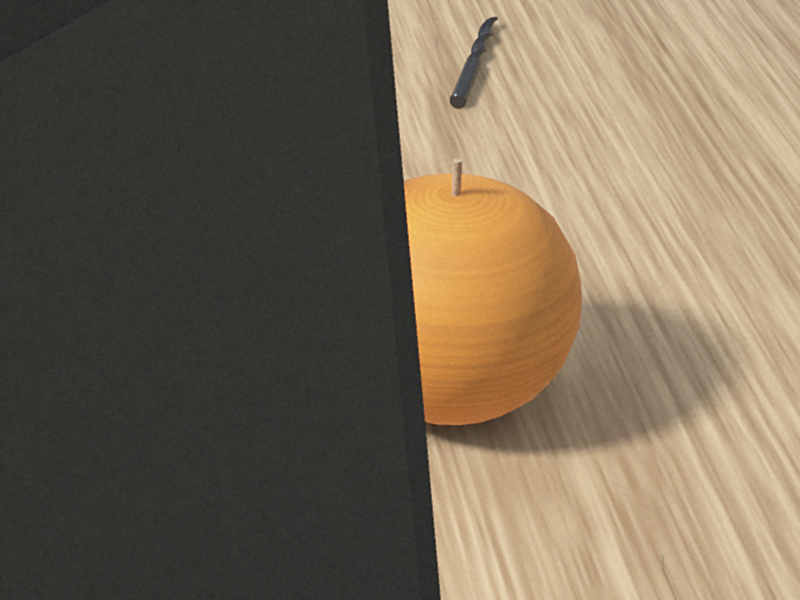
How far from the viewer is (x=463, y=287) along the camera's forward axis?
18.96 inches

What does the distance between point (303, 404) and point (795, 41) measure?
46.2cm

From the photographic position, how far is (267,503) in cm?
32.6

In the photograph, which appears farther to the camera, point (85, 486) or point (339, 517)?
point (339, 517)

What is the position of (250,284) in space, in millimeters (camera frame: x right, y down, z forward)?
(-25, -3, 309)

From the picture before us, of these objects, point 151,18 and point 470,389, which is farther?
point 470,389

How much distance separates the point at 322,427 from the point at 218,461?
0.033m

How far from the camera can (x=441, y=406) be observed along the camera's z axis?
0.496 metres

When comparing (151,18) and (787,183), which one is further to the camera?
(787,183)

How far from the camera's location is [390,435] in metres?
0.362

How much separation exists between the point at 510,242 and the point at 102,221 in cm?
23.0

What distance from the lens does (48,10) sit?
253 millimetres

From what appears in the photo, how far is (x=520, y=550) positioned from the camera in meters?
0.478

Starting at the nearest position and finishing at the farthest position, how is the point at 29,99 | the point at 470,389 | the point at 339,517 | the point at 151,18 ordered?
the point at 29,99, the point at 151,18, the point at 339,517, the point at 470,389

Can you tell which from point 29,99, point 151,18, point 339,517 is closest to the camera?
point 29,99

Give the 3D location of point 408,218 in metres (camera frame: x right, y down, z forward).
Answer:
(0.002, -0.021, 0.493)

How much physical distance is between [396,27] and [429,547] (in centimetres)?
39.3

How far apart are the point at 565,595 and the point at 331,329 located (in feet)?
0.508

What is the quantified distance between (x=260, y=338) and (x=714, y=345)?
0.888ft

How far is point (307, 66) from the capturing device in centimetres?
31.2

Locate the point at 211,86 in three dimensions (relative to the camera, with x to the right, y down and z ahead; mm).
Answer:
(-29, -33, 288)

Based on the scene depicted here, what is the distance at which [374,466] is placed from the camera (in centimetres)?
35.9

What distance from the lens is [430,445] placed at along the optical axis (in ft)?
1.688
